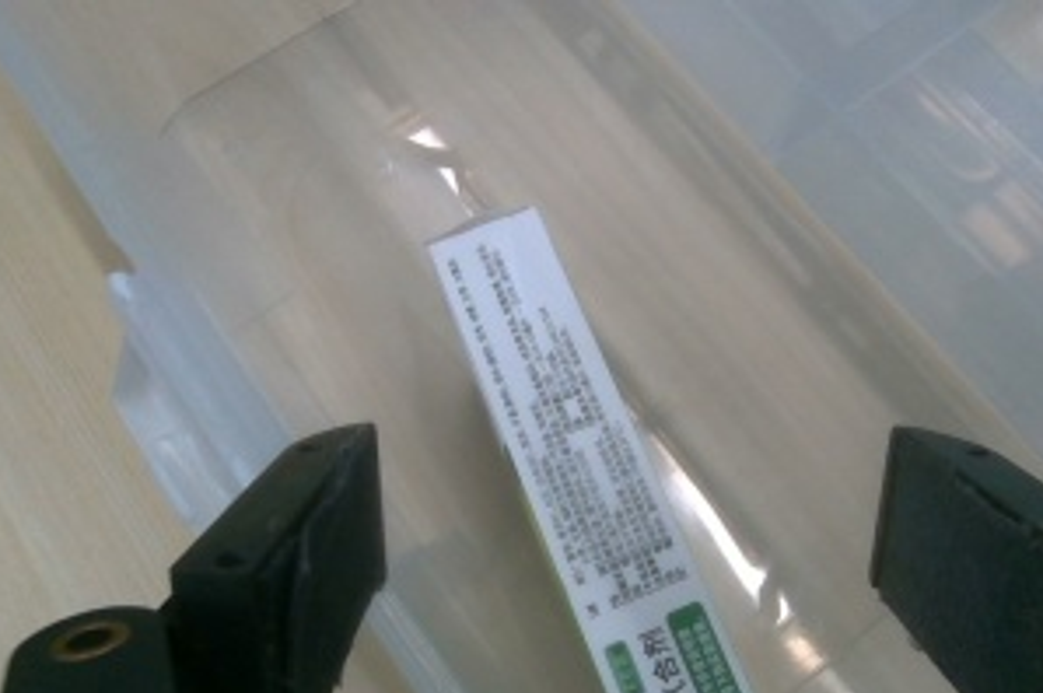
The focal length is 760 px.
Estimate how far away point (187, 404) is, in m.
0.163
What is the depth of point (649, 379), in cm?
26.9
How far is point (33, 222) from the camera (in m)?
0.282
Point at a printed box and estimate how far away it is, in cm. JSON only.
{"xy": [607, 526], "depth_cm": 15.8}
